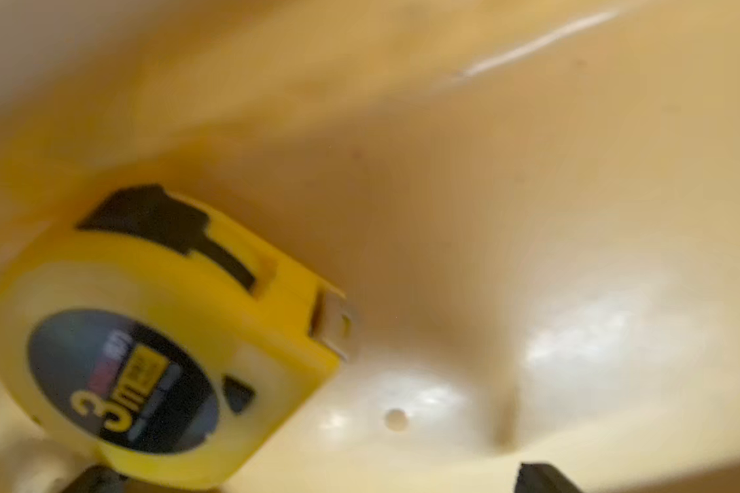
### teleop here, will the tape measure @ (167, 335) fit between the pads at 0.1 m open?
yes

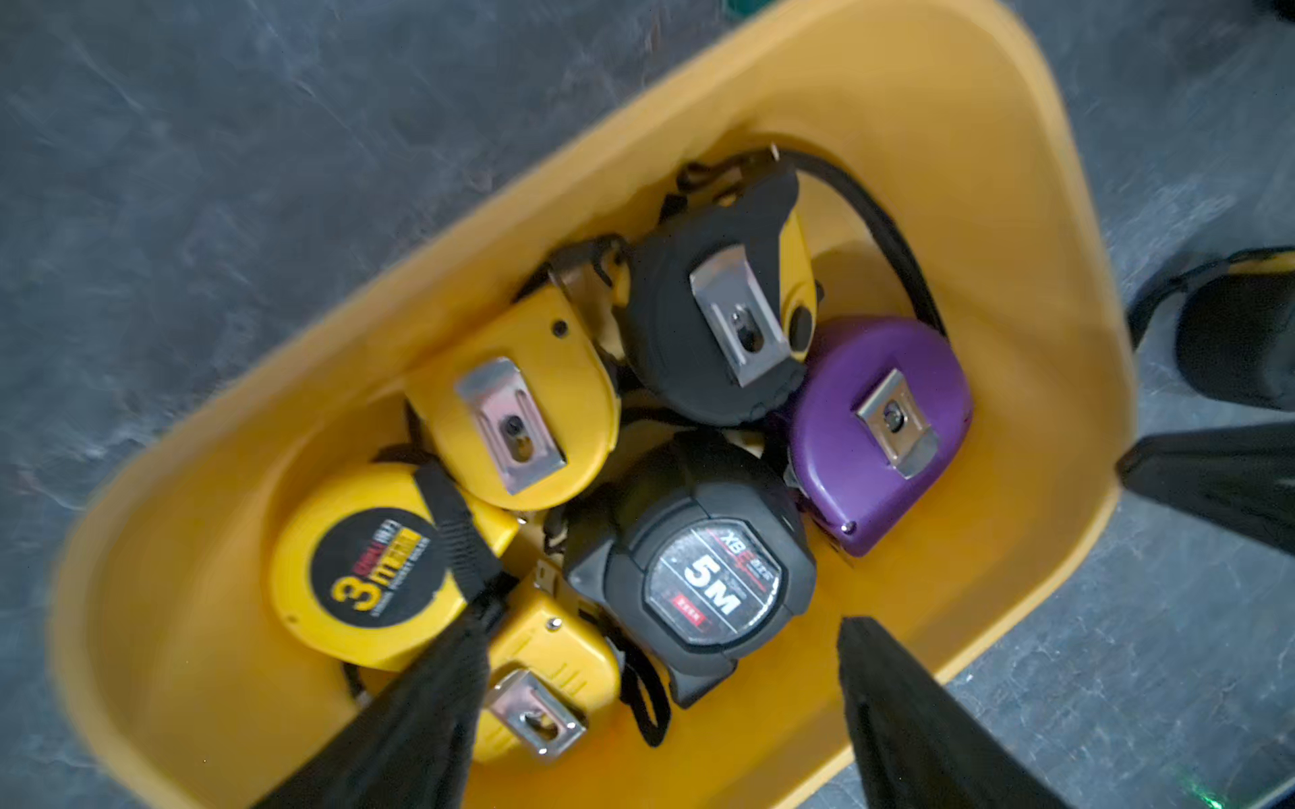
### teleop here, will the black tape measure @ (685, 549) fit between the pads at 0.04 m open?
no

